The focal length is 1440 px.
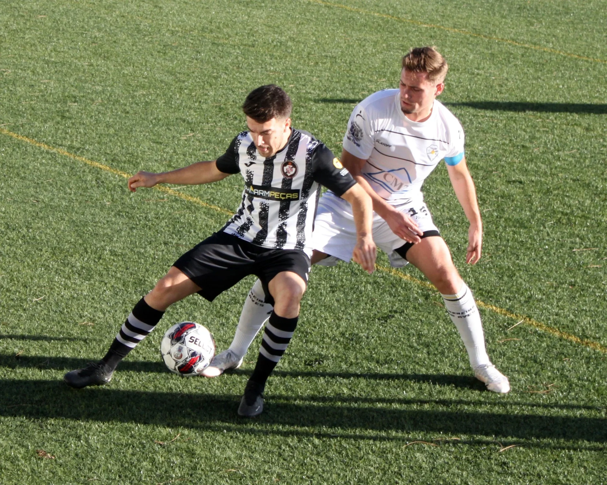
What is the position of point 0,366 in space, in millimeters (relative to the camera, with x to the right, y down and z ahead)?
(-1832, 748, 8695)

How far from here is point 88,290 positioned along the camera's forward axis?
34.2ft

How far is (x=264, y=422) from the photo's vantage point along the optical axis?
8.00 m

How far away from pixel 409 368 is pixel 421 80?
6.71 ft

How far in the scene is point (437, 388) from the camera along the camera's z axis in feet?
28.7

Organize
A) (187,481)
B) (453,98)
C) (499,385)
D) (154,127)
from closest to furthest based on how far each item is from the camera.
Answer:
(187,481) < (499,385) < (154,127) < (453,98)

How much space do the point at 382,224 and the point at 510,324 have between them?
1686 mm

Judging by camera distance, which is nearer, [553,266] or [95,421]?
[95,421]

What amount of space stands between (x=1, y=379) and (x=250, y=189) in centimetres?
186

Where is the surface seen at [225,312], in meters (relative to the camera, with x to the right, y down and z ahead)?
(-0.55, 0.49, 10.19)

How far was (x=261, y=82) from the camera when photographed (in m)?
20.2

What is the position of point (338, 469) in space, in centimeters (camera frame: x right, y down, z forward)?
(18, 116, 734)

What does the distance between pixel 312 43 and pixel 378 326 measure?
14466 millimetres

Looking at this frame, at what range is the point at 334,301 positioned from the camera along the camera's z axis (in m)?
10.5

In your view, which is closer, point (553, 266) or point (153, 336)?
point (153, 336)

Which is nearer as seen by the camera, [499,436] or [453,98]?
[499,436]

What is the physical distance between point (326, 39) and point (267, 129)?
1732 centimetres

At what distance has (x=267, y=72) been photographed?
21031 mm

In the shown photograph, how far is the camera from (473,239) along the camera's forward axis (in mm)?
8906

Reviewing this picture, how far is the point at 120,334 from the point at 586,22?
22.6m

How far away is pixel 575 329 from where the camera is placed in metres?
10.0

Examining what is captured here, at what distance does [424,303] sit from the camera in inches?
417

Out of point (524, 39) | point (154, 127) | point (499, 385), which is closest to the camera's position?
point (499, 385)
